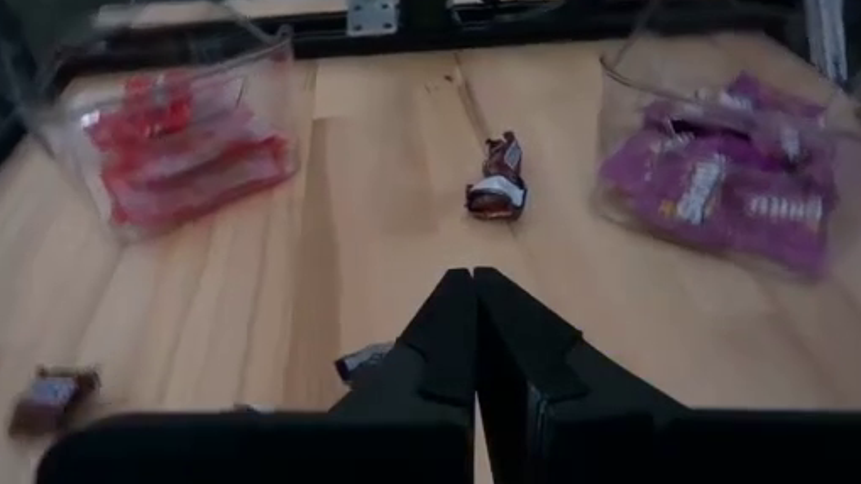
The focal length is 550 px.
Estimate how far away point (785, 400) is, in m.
0.265
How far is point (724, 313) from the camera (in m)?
0.305
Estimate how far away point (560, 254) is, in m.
0.343
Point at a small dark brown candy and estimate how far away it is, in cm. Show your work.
Location: (61, 388)
Edges: (22, 434), (76, 369)
Span in the image = sqrt((76 - 22)**2 + (434 - 369)**2) = 85 px
Real span ~ 3.9 cm
Distance from the camera = focal length * real span / span in the image = 550 * 3.9 / 85 = 25.2 cm
